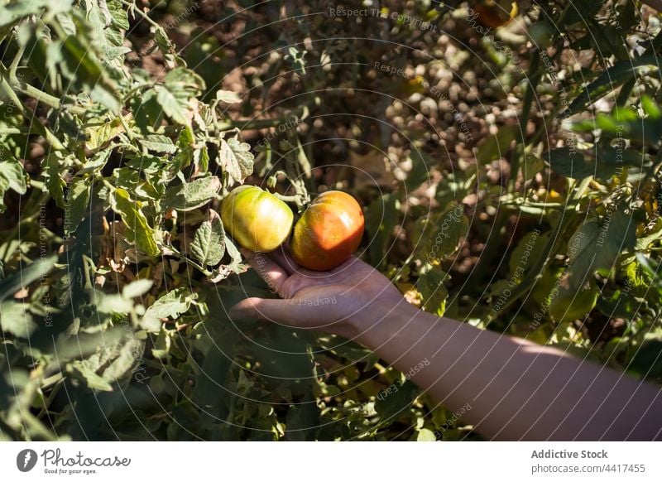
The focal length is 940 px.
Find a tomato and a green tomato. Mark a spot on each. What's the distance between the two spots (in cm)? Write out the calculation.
Tomato: pixel (328, 231), depth ≈ 80.5 cm
Green tomato: pixel (256, 219), depth ≈ 77.6 cm
Gap in the image plane ≈ 5.9 cm
Depth gap = 80.5 − 77.6 = 2.9 cm
Total distance = √(gap in the image plane² + depth gap²) = √(5.9² + 2.9²) = 6.6 cm
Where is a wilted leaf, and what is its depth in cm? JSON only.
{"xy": [135, 222], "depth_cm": 71.8}
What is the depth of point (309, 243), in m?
0.81
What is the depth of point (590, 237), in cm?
75.5
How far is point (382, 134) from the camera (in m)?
0.98
